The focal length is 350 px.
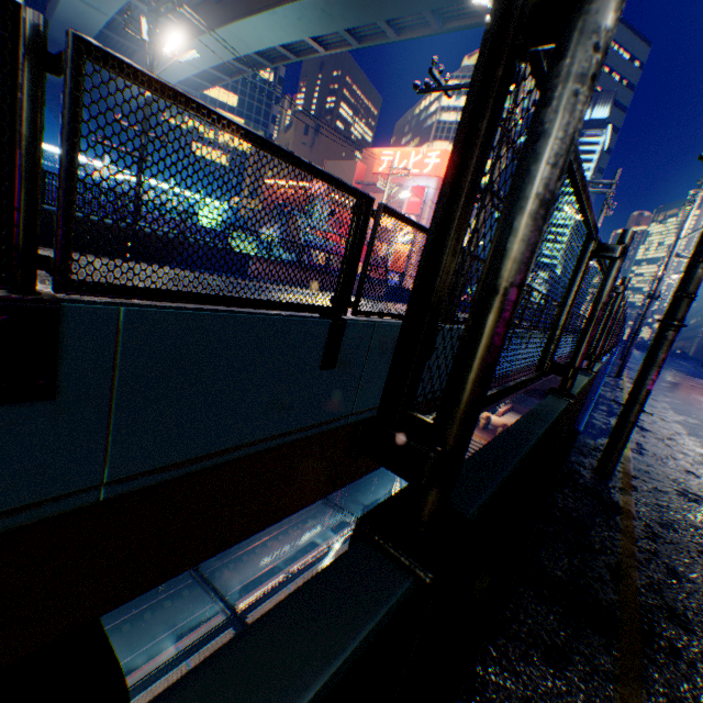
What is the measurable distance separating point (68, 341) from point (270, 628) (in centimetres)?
214

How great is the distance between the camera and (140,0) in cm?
2091

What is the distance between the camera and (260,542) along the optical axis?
24453mm

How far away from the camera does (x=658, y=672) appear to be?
7.18 feet

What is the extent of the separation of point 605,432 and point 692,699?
239 inches

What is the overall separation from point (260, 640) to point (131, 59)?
138 ft

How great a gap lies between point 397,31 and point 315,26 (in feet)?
15.1

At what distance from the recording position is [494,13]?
0.78 metres

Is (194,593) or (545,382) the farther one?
(545,382)

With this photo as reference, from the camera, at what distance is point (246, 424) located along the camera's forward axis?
3.27 m

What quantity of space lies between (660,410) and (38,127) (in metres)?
15.3

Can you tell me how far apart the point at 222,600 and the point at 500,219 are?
1467cm

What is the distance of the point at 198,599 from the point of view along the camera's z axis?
65.2ft

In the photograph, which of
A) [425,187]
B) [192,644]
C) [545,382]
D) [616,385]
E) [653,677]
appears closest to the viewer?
[653,677]

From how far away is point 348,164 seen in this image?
61.0 m

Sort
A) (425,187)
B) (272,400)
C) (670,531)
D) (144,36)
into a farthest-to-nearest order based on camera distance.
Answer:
(425,187), (144,36), (670,531), (272,400)

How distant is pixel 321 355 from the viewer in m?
3.77

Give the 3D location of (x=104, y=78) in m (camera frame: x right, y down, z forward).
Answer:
(-25.04, -27.71, 35.69)

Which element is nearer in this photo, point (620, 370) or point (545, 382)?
point (620, 370)

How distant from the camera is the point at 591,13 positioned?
58 centimetres

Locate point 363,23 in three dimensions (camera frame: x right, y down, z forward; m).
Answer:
(0.52, -14.87, 15.94)

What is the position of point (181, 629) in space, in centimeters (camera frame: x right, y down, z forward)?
(-871, 1430, 1805)
